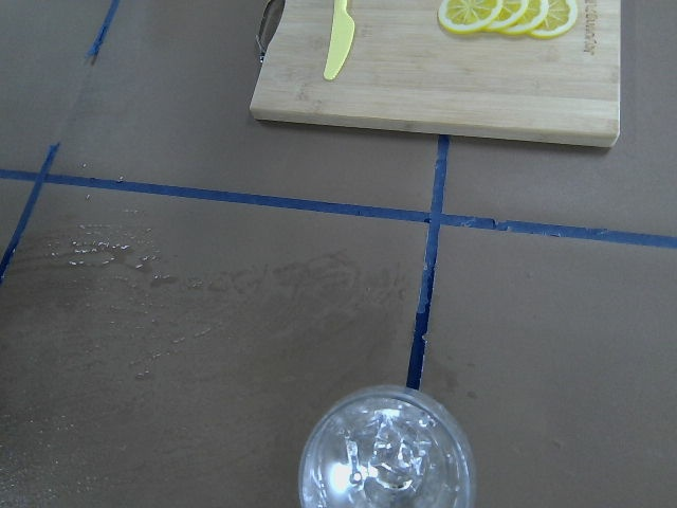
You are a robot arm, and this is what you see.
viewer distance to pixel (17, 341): 0.443 metres
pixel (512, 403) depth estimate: 0.363 metres
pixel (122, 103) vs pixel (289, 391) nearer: pixel (289, 391)
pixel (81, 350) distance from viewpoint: 0.430 metres
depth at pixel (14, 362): 0.436 metres
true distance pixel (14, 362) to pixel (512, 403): 0.426 metres
